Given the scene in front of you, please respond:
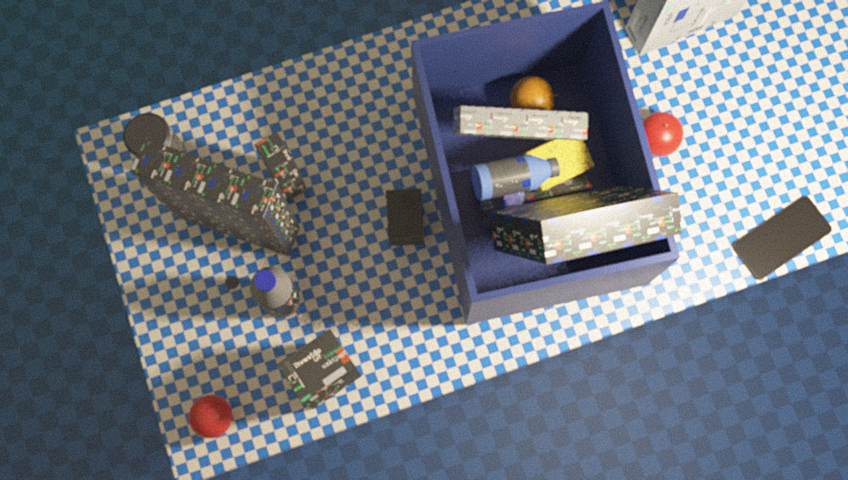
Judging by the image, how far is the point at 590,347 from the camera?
2554 millimetres

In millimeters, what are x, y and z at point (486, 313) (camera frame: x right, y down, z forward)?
(95, 112, 1552)

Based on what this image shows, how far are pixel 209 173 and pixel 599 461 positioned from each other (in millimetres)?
1443

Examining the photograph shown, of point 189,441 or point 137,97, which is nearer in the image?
point 189,441

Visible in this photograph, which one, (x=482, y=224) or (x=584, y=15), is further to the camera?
(x=482, y=224)

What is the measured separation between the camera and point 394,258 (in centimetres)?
165.7

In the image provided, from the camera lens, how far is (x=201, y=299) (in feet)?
5.390

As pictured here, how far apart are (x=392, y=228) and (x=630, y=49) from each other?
0.521 meters

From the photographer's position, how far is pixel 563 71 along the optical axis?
1.723 m

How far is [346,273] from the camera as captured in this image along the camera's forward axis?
1.651 metres

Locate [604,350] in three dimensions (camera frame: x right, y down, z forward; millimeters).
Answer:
(451, 276, 2552)

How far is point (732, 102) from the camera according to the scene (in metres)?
1.713

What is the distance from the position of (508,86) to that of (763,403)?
1.252m

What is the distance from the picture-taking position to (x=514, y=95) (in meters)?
1.652

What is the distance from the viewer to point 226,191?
1.411 metres

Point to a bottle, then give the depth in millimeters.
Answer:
(275, 292), 1498 millimeters

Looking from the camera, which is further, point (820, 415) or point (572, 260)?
point (820, 415)

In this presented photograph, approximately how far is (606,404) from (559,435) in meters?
0.140
